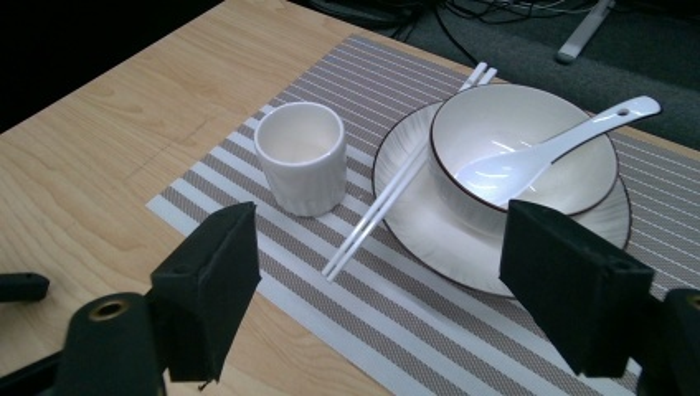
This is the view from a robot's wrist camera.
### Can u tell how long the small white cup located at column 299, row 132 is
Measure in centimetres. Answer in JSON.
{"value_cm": 8.4}

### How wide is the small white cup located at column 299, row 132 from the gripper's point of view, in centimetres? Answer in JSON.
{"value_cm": 6.0}

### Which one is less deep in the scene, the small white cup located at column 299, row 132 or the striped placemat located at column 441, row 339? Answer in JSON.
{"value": "striped placemat"}

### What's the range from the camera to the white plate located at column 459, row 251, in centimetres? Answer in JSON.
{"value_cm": 25.8}

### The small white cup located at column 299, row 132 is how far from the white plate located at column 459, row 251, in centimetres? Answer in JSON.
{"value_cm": 15.0}

